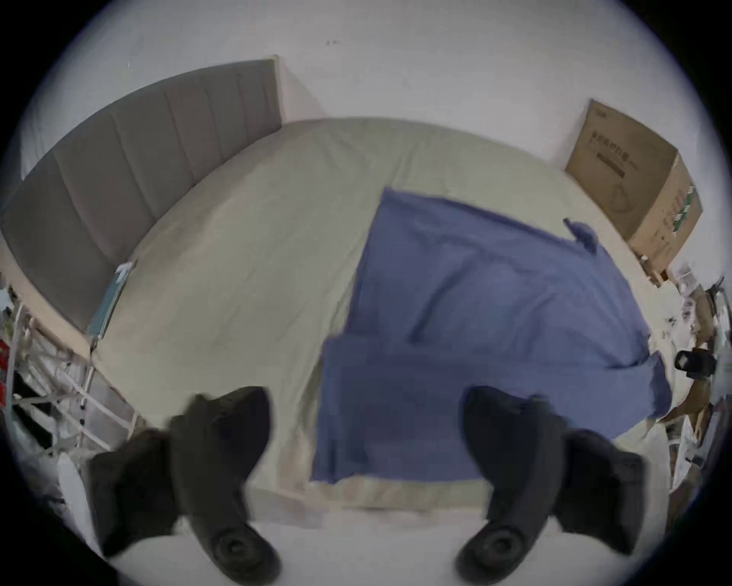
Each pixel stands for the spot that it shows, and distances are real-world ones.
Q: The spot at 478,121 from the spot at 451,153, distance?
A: 497 mm.
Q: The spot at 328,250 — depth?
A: 274 mm.
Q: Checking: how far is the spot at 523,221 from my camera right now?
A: 342 mm.
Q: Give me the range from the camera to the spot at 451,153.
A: 516 mm.
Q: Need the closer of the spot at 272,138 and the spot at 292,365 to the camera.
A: The spot at 292,365.
